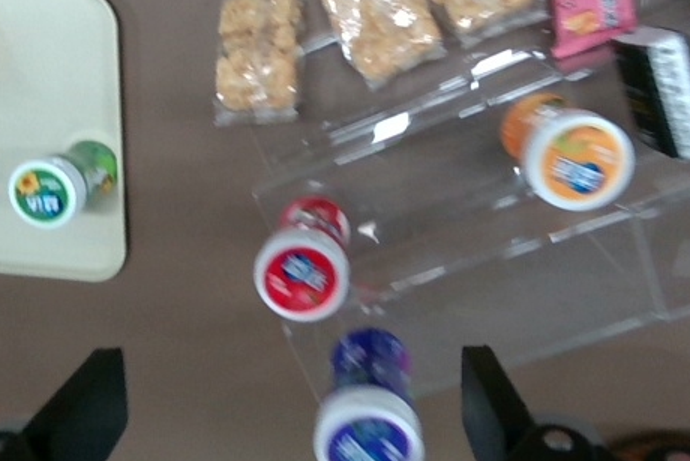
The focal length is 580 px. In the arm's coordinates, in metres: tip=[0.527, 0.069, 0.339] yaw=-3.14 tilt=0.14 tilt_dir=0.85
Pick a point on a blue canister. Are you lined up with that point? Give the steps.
Blue canister: pixel (369, 449)
Where the gripper would land: (363, 120)
Offset right in the picture ≈ 0.014 m
Offset up in the picture ≈ -0.131 m
Picture right, in the arm's axes = (cos(yaw), sin(yaw)) = (cos(-3.14), sin(-3.14)) = (-1.000, -0.002)
Picture up, in the arm's axes = (-sin(yaw), cos(yaw)) = (0.002, -1.000)
Move = offset right × picture right + offset up × picture up = 0.014 × (-1.000, -0.002) + (-0.131) × (0.002, -1.000) = (-0.014, 0.131) m
Target = tip + move = (0.527, 0.069) + (-0.014, 0.131) = (0.513, 0.200) m
Distance to move = √((-0.014)² + 0.131²) = 0.132 m
Lined up (within 0.02 m)? 0.132 ≥ 0.02, so no
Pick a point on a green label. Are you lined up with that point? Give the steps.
Green label: pixel (39, 194)
Where the gripper would land: (363, 120)
Offset right in the picture ≈ -0.244 m
Offset up in the picture ≈ -0.040 m
Picture right, in the arm's axes = (cos(yaw), sin(yaw)) = (cos(-3.14), sin(-3.14)) = (-1.000, -0.002)
Picture up, in the arm's axes = (-sin(yaw), cos(yaw)) = (0.002, -1.000)
Move = offset right × picture right + offset up × picture up = -0.244 × (-1.000, -0.002) + (-0.040) × (0.002, -1.000) = (0.244, 0.040) m
Target = tip + move = (0.527, 0.069) + (0.244, 0.040) = (0.771, 0.109) m
Distance to move = √(0.244² + 0.040²) = 0.247 m
Lined up (within 0.02 m)? 0.247 ≥ 0.02, so no
